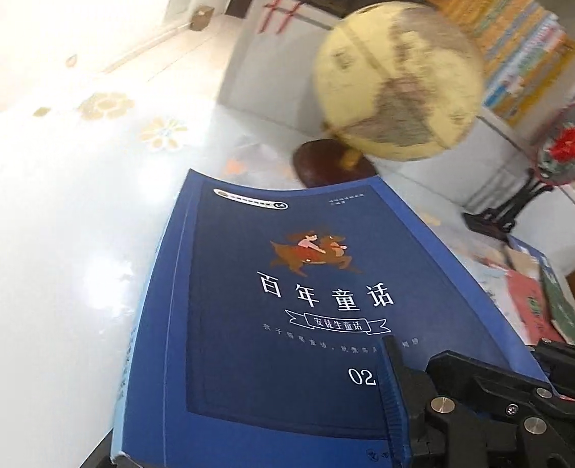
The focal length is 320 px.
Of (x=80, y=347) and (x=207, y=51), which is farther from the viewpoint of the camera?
(x=207, y=51)

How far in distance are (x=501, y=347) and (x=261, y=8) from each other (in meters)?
0.438

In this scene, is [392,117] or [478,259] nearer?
[392,117]

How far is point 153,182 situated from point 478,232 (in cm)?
53.6

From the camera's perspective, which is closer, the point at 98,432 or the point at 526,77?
the point at 98,432

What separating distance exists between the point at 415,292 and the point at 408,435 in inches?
3.62

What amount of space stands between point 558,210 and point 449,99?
1.761ft

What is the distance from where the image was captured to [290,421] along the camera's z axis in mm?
81

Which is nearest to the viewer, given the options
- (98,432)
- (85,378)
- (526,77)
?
(98,432)

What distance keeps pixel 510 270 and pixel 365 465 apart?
51.9 centimetres

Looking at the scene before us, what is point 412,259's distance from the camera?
0.540ft

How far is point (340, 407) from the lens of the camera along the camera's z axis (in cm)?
9.1

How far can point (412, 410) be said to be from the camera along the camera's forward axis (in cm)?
7.0

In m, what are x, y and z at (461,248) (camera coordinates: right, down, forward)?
(0.274, 0.018, 0.443)

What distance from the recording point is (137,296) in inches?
8.56

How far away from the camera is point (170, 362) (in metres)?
0.085

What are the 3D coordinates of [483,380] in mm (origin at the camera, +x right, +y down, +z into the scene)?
(69, 52, 87)

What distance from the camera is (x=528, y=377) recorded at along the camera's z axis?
8.2 centimetres

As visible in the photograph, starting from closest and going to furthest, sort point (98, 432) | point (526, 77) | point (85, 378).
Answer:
point (98, 432) → point (85, 378) → point (526, 77)

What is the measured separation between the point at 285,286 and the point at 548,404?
0.393 feet

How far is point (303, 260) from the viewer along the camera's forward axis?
16.6 cm

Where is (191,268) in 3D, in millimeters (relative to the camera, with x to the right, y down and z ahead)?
(-41, 14, 129)

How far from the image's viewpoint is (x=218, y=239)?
0.156 metres
